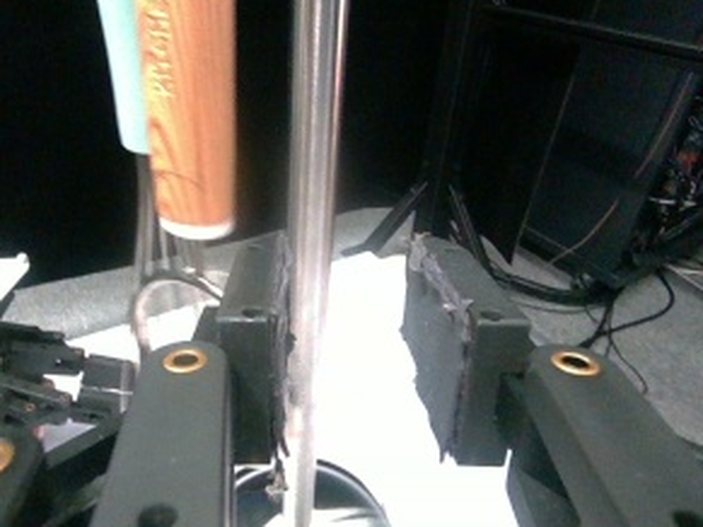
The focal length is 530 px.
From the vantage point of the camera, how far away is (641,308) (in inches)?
65.60

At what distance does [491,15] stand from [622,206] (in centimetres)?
61.3

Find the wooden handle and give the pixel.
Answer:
[184,93]

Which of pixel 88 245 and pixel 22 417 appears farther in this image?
pixel 88 245

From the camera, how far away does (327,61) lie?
15.9 centimetres

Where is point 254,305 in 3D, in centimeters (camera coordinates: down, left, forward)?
(0.6, 1.4, 7.7)

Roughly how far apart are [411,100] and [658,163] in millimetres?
628

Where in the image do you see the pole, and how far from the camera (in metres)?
(317, 209), 0.185 metres

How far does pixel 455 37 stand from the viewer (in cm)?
132.4

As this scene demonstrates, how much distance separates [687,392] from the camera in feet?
4.545

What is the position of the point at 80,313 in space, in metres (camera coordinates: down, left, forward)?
(0.127, 0.693, 1.280)

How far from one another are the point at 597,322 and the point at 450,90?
0.785m

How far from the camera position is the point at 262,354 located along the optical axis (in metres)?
0.074

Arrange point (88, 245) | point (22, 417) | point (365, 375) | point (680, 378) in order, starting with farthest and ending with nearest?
1. point (680, 378)
2. point (88, 245)
3. point (365, 375)
4. point (22, 417)

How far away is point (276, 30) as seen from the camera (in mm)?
1165

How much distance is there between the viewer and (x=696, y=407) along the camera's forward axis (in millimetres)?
1348

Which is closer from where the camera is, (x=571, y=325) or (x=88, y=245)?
(x=88, y=245)

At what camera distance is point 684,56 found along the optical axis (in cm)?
95.6

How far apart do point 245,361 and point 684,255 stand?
2097 millimetres
